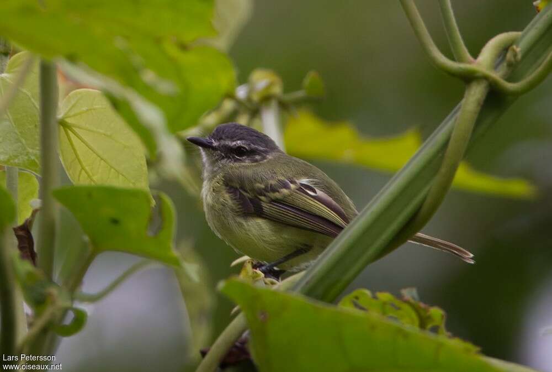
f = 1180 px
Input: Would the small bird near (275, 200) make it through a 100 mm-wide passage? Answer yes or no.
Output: yes
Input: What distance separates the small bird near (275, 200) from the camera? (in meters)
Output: about 0.452 m
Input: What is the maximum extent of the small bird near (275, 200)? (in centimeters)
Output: about 11.9 cm
